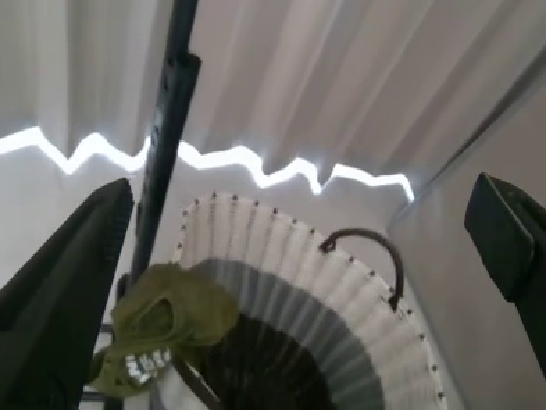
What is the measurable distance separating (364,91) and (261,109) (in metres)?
0.294

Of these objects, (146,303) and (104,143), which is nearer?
(146,303)

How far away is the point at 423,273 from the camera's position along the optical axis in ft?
4.480

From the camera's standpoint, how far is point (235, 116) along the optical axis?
1304 millimetres

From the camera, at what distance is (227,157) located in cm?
140.8

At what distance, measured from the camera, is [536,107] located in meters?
1.172

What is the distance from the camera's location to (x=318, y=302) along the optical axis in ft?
2.654

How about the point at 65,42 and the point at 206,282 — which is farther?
the point at 65,42

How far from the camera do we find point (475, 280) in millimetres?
1208

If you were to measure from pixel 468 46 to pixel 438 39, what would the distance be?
0.303 feet

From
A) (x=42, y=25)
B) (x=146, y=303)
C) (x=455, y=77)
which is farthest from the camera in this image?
(x=455, y=77)

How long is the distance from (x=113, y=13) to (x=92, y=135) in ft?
1.233

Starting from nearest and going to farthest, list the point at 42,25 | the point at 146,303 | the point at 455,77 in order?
the point at 146,303, the point at 42,25, the point at 455,77

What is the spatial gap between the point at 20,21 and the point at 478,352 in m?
1.363

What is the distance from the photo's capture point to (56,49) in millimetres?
1050

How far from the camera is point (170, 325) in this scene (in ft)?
1.627

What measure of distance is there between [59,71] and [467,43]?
1.043 m

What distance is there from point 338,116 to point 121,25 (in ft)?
2.084

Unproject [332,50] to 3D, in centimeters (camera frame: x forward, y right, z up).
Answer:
(116.0, 15.3, 39.5)

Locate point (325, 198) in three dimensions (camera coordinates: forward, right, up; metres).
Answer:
(1.486, 0.173, 0.022)

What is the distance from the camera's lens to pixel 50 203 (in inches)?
45.08

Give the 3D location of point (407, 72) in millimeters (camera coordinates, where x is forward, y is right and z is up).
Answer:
(1241, 370, 362)

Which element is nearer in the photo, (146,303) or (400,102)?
(146,303)
